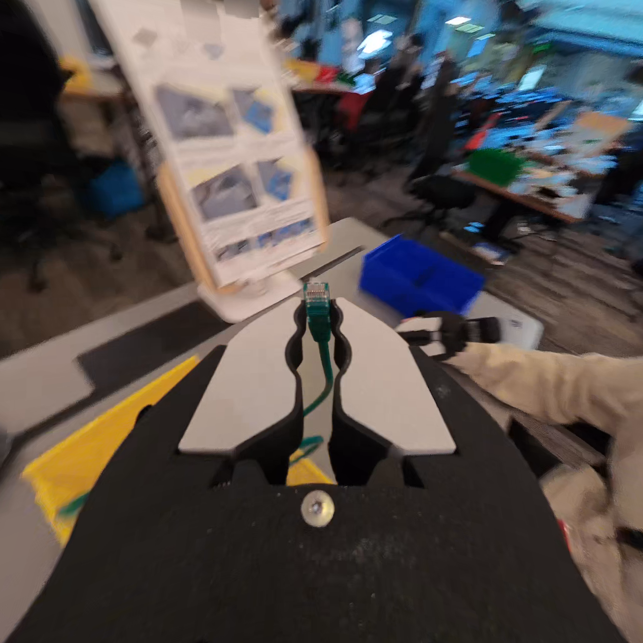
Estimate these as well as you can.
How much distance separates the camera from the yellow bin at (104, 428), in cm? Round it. About 35 cm
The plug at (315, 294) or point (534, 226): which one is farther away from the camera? Point (534, 226)
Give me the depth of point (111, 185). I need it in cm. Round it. About 182 cm
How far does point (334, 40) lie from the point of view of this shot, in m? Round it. About 4.41 m
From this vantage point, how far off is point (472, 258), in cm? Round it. About 244 cm
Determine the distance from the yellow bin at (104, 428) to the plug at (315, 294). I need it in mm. About 389 mm
